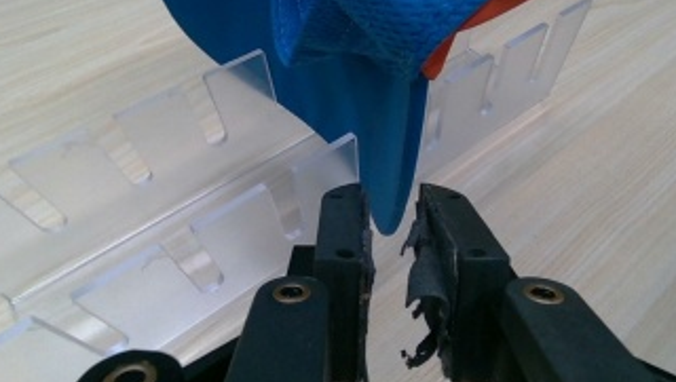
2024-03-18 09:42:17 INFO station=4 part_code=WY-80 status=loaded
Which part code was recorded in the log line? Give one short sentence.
The recorded part code was WY-80.

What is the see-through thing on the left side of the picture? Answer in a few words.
A clear plastic slotted rack

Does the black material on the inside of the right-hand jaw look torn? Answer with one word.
Yes

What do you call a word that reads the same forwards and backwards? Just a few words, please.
A palindrome

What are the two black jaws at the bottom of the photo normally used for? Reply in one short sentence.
They are used to grip and hold objects.

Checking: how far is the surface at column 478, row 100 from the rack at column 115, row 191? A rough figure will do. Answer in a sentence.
A straight line from the surface at column 478, row 100 to the rack at column 115, row 191 would be 17cm long.

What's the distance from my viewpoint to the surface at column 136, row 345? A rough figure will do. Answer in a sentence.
Looking through the camera, the surface at column 136, row 345 is about 17cm away.

